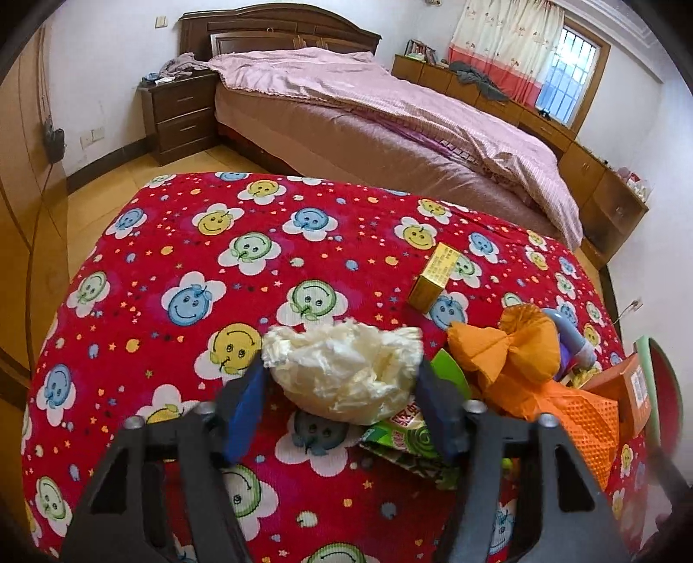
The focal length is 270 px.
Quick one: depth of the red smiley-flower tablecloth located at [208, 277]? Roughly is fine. The camera is 15 cm from the red smiley-flower tablecloth located at [208, 277].
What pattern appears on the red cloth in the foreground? The red cloth is printed with flowers that have smiling faces at their centres.
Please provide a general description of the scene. The photograph shows a bedroom in which a surface covered with bright cloth occupies the foreground, with assorted small items gathered on it. Behind it stands a bed with a dark wooden headboard, with a nightstand on one side. A curtained window and a row of wooden cabinets are visible along the far side of the room.
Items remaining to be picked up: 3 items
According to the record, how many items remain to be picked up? 3 items
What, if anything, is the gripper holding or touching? The gripper is holding a crumpled, cream-white wad between its jaws.
